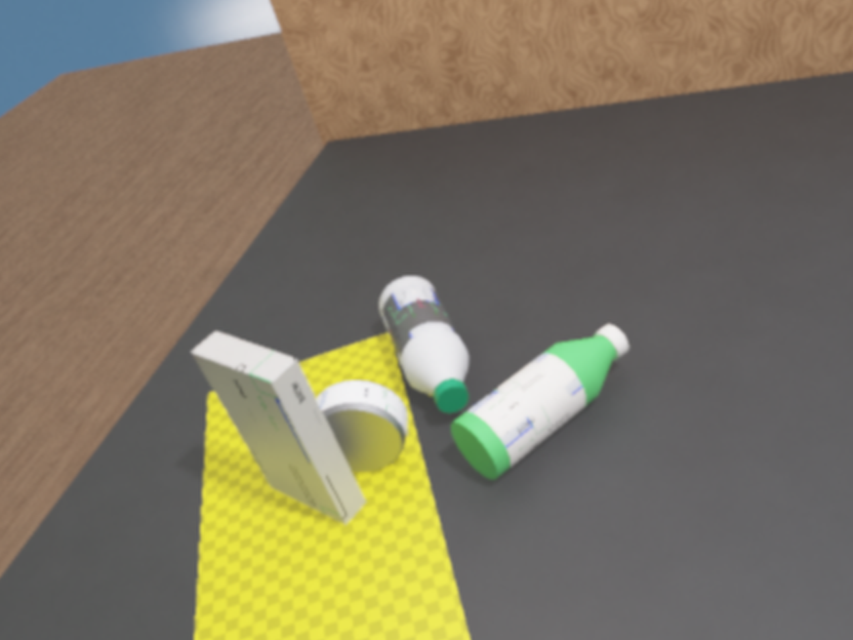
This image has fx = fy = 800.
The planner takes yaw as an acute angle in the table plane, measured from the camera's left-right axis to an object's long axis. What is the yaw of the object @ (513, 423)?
37°
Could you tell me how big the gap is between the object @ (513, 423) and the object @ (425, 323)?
26 mm
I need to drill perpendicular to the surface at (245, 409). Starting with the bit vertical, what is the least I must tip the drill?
90°
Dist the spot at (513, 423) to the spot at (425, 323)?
160 mm
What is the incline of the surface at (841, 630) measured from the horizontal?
0°
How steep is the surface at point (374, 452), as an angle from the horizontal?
90°
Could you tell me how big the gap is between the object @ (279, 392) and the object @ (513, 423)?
91 mm
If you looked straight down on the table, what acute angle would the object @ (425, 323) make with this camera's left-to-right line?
75°
